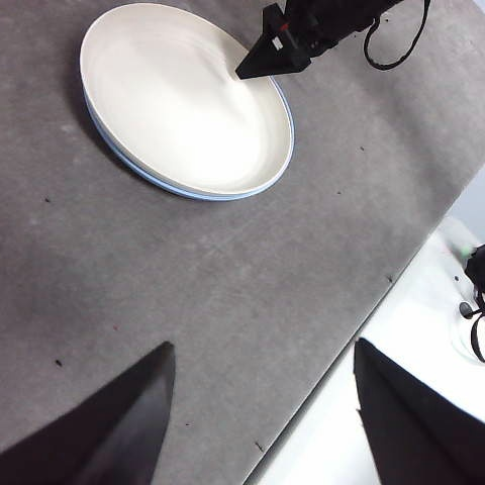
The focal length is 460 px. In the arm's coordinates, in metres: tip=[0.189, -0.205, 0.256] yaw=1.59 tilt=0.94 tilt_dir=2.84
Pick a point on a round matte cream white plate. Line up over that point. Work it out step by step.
Round matte cream white plate: pixel (205, 133)
Going straight down, the gripper lands at: (130, 445)
Error right in the picture ≈ 0.028 m
Error up in the picture ≈ 0.275 m
Picture right, in the arm's axes = (cos(yaw), sin(yaw)) = (cos(1.59), sin(1.59)) = (-0.019, 1.000)
Picture up, in the arm's axes = (-sin(yaw), cos(yaw)) = (-1.000, -0.019)
Move = error right · picture right + error up · picture up = 0.028 · (-0.019, 1.000) + 0.275 · (-1.000, -0.019) = (-0.276, 0.023) m
New position = tip + move = (0.189, -0.205) + (-0.276, 0.023) = (-0.087, -0.182) m
Distance to move = √((-0.276)² + 0.023²) = 0.277 m
Lined up to begin with (within 0.02 m)? 0.277 ≥ 0.02, so no
